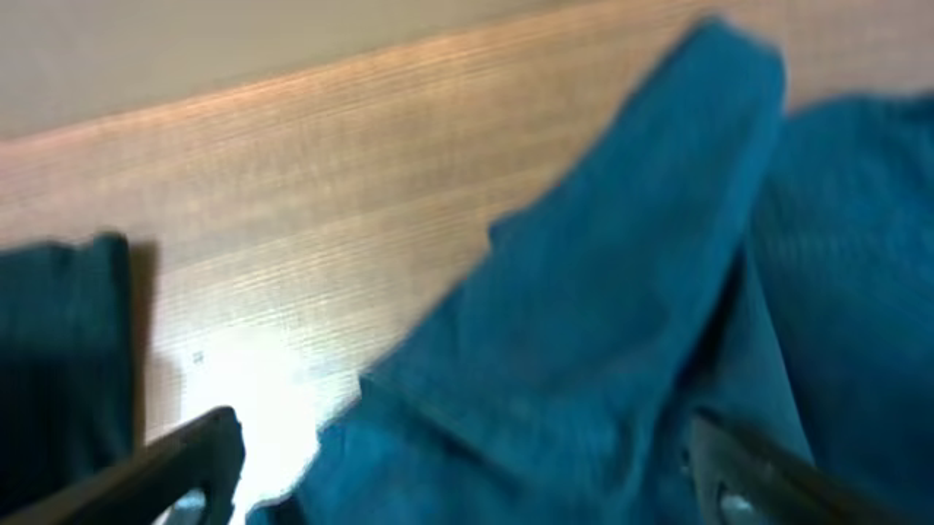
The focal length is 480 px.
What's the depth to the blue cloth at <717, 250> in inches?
8.1 inches.
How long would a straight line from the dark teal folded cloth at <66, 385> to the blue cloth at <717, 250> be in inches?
11.4 inches.
